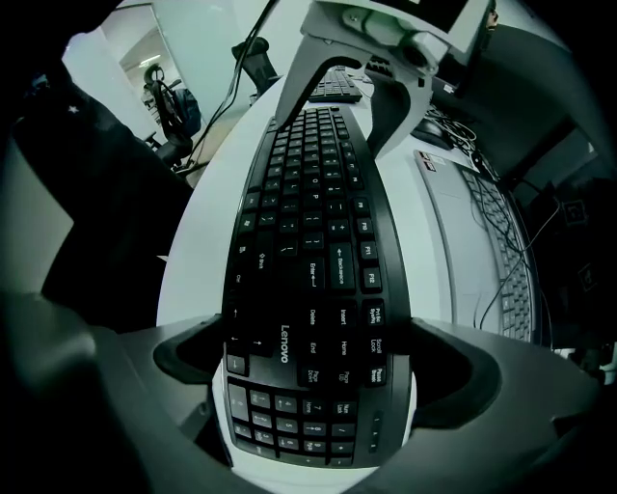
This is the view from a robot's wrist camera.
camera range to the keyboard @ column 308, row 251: 11.5cm.
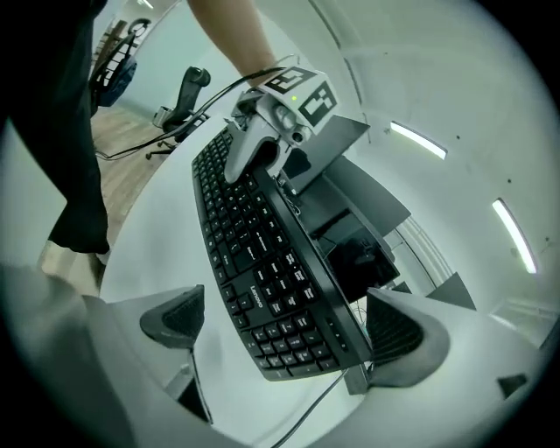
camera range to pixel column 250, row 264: 15.5cm.
